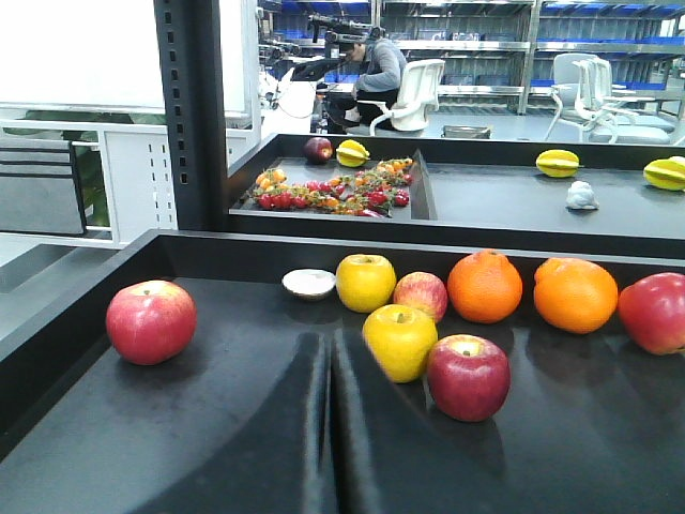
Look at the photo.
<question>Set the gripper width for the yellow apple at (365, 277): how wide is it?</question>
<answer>That'd be about 7.8 centimeters.</answer>
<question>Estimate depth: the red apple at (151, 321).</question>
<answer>About 56.2 centimeters from the camera.</answer>
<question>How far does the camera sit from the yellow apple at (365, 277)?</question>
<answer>It's 68.5 centimeters away.</answer>
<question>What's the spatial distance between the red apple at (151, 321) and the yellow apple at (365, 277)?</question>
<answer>approx 26.9 centimeters</answer>
